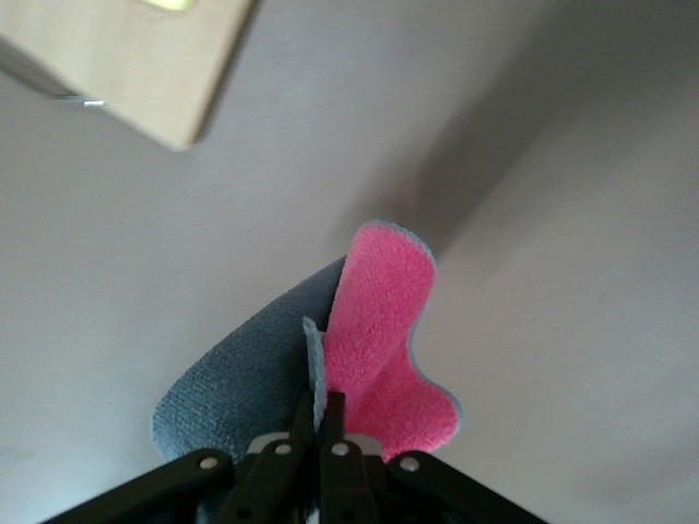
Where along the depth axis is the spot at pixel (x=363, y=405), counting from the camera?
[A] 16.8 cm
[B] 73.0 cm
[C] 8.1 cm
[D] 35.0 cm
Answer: A
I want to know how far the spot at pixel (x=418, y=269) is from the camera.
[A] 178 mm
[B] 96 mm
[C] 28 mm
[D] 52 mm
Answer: A
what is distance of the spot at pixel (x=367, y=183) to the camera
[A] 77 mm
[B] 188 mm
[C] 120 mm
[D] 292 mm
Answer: D
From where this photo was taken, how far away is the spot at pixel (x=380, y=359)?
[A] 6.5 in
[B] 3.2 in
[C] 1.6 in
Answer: A
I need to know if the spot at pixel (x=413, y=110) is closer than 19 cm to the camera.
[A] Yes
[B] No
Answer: B
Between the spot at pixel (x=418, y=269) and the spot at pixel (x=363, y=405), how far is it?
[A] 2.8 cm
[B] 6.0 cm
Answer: B
